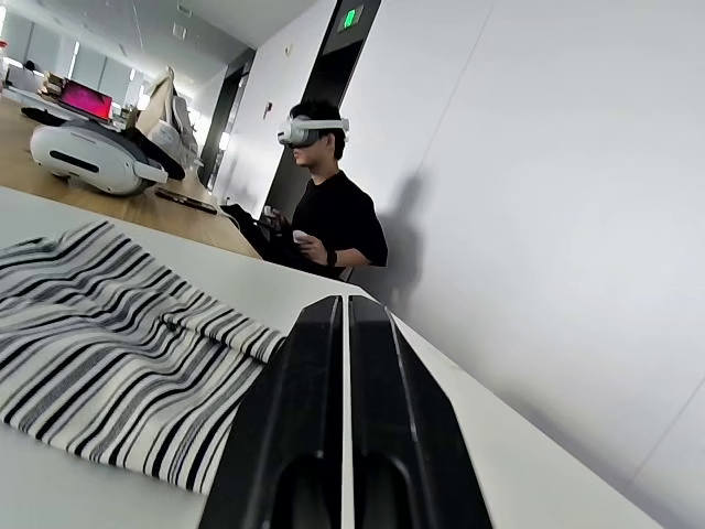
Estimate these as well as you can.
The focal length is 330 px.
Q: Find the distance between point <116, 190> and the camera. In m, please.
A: I'd say 0.632 meters.
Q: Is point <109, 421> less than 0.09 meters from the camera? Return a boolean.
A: False
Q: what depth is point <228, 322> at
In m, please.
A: It's about 0.311 meters away.
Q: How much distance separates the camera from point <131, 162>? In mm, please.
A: Close to 630 millimeters.
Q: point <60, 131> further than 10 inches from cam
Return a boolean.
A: True
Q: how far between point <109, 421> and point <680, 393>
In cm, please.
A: I'd say 92.6 centimeters.
